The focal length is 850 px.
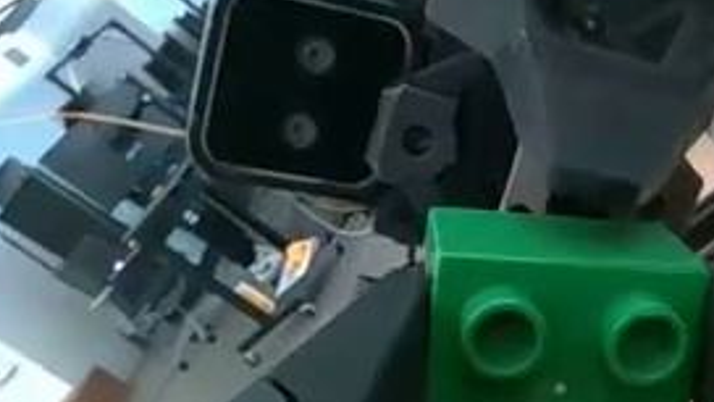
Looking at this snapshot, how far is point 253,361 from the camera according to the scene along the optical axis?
14.524 feet

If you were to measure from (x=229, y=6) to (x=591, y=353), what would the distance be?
13.0 centimetres

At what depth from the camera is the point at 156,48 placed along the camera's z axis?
16.951 feet

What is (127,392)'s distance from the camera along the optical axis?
5711 millimetres

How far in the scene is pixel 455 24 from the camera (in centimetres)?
15.0

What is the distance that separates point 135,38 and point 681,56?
210.67 inches

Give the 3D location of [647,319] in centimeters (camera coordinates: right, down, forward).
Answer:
(3.2, 1.3, 9.1)

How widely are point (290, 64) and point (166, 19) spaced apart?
214.79 inches

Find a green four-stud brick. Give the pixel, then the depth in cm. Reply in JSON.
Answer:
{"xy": [560, 366], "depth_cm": 9.3}

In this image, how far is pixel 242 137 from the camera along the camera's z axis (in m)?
0.203

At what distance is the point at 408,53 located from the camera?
20.1 centimetres

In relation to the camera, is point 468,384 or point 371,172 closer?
point 468,384

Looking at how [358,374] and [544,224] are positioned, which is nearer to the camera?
[358,374]

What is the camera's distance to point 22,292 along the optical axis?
18.052 ft

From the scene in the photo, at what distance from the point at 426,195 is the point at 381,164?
13 mm

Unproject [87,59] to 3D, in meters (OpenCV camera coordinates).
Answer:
(-1.538, -0.833, 5.128)

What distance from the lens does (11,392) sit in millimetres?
5552
